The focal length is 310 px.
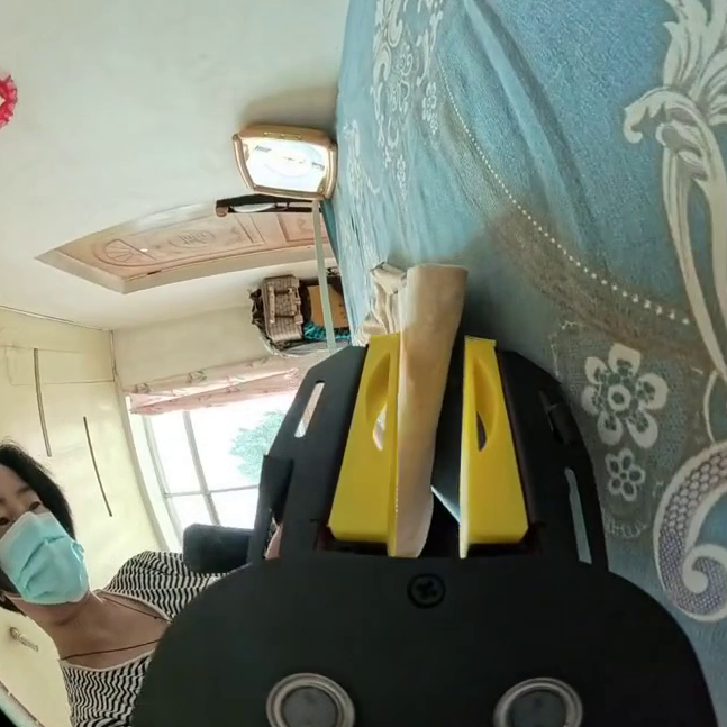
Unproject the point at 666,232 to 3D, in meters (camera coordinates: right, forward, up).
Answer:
(0.083, 0.056, 0.037)

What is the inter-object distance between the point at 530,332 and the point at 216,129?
1135 millimetres

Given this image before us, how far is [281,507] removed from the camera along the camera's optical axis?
7.1 centimetres

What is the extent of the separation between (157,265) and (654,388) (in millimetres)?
2635

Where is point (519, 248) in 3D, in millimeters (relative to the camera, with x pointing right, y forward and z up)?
(73, 131, 55)

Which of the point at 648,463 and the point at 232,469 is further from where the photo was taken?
the point at 232,469

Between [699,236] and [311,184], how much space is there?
4.241 feet

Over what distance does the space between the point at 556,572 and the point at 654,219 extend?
0.315 ft

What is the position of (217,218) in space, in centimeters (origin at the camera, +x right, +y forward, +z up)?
(-83.3, 156.1, 77.0)

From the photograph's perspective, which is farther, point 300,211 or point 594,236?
point 300,211

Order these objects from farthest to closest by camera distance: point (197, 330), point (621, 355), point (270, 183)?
point (197, 330)
point (270, 183)
point (621, 355)

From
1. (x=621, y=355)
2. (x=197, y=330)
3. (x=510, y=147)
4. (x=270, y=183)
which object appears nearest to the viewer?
(x=621, y=355)

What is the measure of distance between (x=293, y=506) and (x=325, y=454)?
0.015 metres

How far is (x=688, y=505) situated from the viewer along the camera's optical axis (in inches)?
2.15

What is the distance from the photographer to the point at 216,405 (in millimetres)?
3209

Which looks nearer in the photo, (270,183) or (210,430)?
(270,183)

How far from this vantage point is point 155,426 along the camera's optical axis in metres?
3.463

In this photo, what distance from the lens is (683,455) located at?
58mm

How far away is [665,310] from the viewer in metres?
0.061

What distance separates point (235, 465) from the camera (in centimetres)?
356.7

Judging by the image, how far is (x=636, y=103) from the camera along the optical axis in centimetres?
5.0

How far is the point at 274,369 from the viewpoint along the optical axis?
3194 mm

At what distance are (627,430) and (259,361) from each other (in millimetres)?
3348
